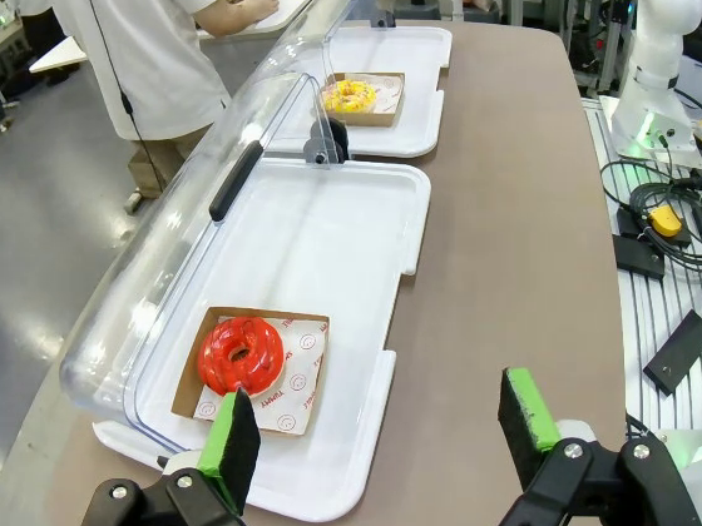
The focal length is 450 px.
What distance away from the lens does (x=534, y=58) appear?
2.730 feet

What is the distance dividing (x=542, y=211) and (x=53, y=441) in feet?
5.368

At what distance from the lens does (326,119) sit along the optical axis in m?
0.587

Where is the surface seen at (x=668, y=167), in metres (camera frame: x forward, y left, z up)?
(0.785, -0.677, 0.200)

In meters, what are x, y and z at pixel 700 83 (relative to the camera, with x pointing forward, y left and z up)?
(1.601, -1.695, 0.856)

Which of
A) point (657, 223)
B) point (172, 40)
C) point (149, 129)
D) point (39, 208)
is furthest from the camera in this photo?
point (39, 208)

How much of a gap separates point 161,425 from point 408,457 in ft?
0.835

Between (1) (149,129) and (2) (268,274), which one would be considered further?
(1) (149,129)

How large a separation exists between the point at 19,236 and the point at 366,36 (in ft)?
7.199

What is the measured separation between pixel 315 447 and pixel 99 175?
95.13 inches

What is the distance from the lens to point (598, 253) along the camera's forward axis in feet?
1.694

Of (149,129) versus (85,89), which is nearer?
(149,129)

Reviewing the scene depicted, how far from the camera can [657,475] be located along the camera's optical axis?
0.074m

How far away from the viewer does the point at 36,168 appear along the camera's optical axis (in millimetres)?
2431

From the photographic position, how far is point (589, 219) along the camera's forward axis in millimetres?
552

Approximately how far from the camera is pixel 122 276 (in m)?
0.356

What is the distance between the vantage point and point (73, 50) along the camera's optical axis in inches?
53.44

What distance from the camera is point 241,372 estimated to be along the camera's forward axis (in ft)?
1.411

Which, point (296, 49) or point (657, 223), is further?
point (657, 223)

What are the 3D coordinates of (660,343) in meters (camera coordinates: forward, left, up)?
(0.578, -0.475, -0.124)

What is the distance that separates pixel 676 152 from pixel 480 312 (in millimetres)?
706

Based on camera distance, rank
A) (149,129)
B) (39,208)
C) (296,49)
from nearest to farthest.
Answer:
(296,49)
(149,129)
(39,208)

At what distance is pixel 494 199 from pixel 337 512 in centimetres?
43.4
